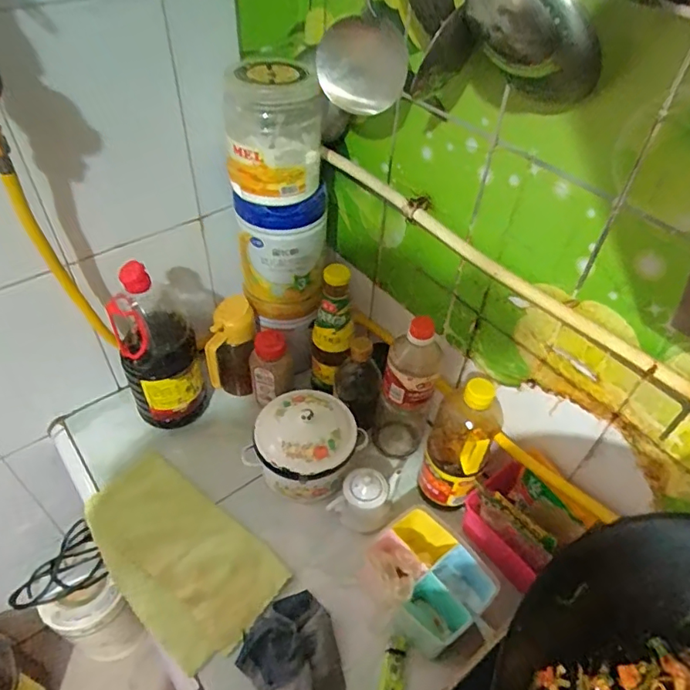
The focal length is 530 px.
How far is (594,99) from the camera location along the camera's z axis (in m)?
0.490

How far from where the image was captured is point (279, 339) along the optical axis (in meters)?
0.827

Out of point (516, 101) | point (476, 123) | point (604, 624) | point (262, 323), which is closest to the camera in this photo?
point (604, 624)

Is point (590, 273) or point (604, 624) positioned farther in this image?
point (590, 273)

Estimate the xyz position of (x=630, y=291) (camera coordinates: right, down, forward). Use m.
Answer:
(0.279, -0.052, 0.515)

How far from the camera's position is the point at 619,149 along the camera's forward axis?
47.9cm

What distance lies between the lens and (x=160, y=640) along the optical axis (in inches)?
25.93

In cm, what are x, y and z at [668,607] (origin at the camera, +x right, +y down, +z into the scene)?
(22.9, 18.6, 37.4)

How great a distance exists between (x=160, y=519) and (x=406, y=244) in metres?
0.532

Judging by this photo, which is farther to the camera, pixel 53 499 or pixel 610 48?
pixel 53 499

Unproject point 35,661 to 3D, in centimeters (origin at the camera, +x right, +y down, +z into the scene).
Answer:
(-64.6, 65.9, 110.3)

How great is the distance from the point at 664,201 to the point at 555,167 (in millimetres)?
122

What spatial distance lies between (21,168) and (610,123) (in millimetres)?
609

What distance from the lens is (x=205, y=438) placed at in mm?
879

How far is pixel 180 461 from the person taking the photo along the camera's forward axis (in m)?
0.843

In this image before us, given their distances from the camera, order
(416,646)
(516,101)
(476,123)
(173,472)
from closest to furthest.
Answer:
(516,101) → (476,123) → (416,646) → (173,472)

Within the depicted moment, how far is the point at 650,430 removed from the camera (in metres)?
0.568

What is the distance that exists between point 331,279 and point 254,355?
19.3 cm

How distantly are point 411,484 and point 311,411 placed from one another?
0.215 metres

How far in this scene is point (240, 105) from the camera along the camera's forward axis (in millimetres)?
666

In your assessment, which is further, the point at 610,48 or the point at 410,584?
the point at 410,584

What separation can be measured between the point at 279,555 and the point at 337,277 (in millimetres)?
399

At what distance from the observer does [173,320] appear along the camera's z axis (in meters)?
0.770
